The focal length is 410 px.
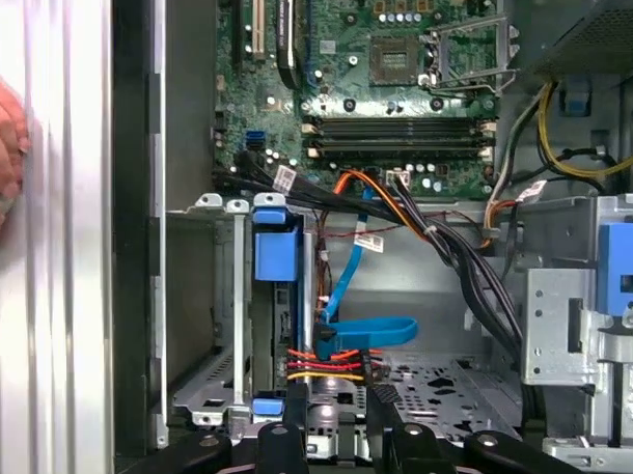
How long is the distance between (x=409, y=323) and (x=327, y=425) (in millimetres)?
76

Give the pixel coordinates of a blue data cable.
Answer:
(373, 328)

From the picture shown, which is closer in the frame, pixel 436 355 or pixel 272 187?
pixel 272 187

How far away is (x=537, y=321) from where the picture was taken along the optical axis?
8.36 inches

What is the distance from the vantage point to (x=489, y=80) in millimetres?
346

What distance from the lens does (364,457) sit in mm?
215

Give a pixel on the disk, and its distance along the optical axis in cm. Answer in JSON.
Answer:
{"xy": [277, 256], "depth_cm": 22.8}

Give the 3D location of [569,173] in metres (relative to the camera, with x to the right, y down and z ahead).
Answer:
(0.193, -0.048, 0.315)

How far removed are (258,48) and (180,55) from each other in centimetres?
9.5

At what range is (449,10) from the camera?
35.7 centimetres

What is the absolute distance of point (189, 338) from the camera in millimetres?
306

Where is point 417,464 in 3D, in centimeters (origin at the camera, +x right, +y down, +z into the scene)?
(2.4, 5.3, 9.5)

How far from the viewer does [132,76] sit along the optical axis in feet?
0.706

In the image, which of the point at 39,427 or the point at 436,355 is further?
the point at 39,427

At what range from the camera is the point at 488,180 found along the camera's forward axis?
0.350 m

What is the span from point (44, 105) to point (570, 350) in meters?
0.486

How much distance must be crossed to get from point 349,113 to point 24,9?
341 mm

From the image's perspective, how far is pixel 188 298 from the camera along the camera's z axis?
1.015 feet
